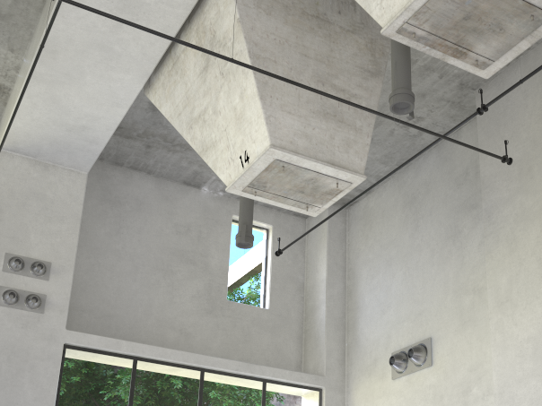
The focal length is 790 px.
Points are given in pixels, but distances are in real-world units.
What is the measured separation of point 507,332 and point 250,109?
4.34m

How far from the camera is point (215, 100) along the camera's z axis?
9383mm

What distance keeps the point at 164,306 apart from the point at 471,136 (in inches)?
231

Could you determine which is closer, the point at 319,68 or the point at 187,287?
the point at 319,68

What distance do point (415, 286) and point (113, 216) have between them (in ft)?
17.5

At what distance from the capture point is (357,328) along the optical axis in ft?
45.7

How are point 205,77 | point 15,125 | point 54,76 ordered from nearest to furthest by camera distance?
1. point 205,77
2. point 54,76
3. point 15,125

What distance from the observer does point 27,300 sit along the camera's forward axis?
461 inches

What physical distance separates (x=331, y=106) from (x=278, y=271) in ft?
21.4

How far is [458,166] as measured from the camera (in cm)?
1256

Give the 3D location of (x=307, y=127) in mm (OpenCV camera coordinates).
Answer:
(396, -805, 8681)

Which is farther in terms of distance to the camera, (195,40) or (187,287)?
(187,287)

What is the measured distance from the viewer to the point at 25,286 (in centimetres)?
1184

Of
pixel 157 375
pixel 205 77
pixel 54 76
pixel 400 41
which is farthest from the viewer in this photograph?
pixel 157 375

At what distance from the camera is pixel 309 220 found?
15759mm

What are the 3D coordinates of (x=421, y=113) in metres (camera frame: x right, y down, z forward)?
(2.35, -1.39, 12.48)

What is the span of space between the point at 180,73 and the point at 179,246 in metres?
4.77

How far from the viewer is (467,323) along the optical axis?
11282 mm

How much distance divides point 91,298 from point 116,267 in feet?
2.39

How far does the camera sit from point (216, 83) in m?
9.35

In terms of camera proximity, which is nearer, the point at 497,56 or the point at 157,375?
the point at 497,56

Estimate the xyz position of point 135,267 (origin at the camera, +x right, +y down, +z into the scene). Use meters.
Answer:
(-2.35, 1.12, 13.68)

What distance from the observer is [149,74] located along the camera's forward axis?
10.7m
